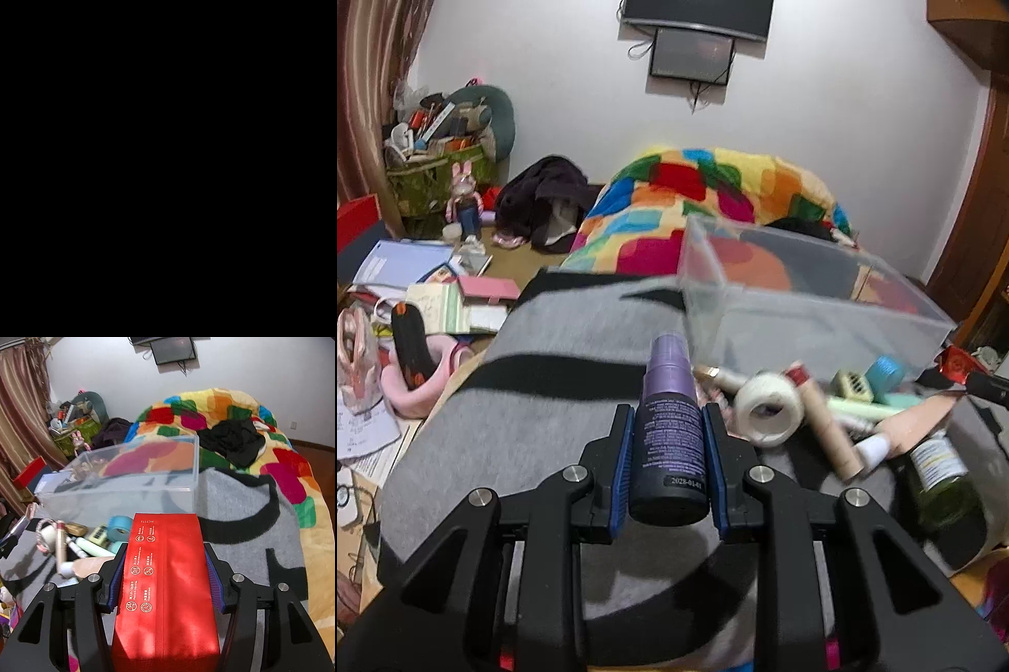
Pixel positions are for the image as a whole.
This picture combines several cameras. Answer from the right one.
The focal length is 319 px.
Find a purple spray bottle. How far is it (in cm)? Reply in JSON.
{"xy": [668, 440], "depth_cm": 9.2}
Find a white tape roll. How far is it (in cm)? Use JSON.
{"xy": [768, 409], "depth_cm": 17.1}
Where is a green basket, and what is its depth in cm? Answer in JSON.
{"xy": [437, 176], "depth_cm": 109.9}
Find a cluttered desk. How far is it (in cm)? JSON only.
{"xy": [411, 290], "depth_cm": 50.5}
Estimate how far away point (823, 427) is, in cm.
17.0
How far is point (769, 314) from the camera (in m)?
0.193
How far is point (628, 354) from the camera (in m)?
0.230
